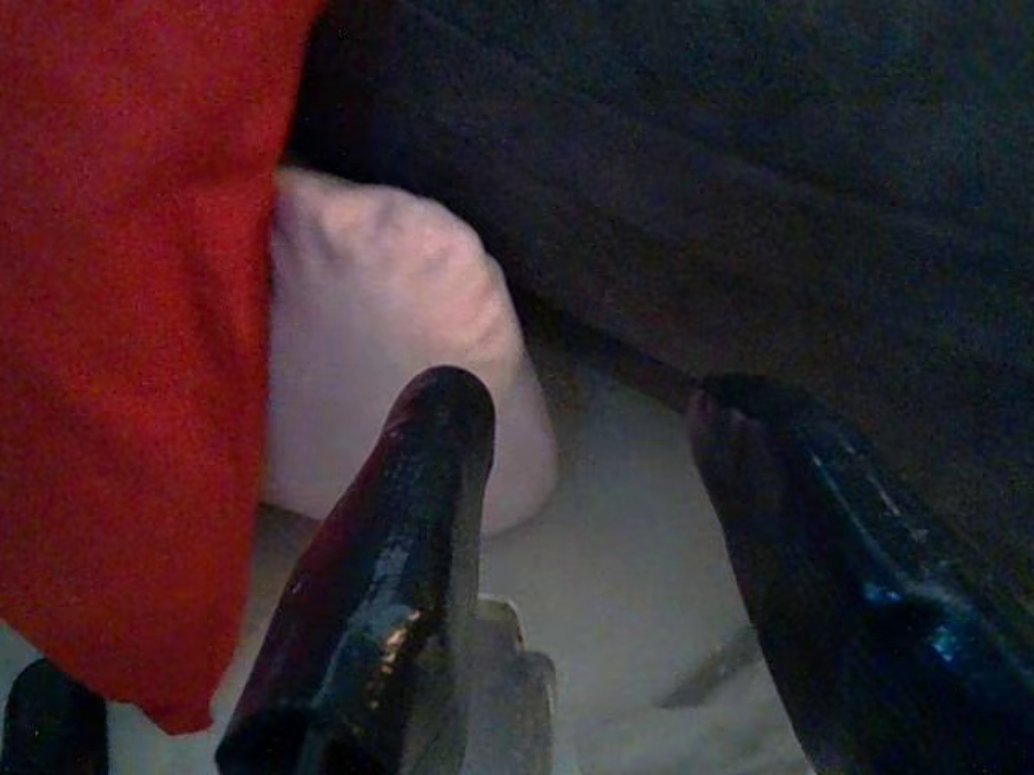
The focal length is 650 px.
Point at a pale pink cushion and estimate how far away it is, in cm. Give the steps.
Location: (382, 330)
Endpoints: (270, 347), (525, 355)
Apparent size = √((525 − 270)² + (355 − 347)²) = 255 px
True size ≈ 10.3 cm
Depth = focal length × true size ÷ apparent size = 650 × 10.3 ÷ 255 = 26.3 cm
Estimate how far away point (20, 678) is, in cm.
50.8
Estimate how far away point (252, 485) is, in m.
0.29
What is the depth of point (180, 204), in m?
0.19
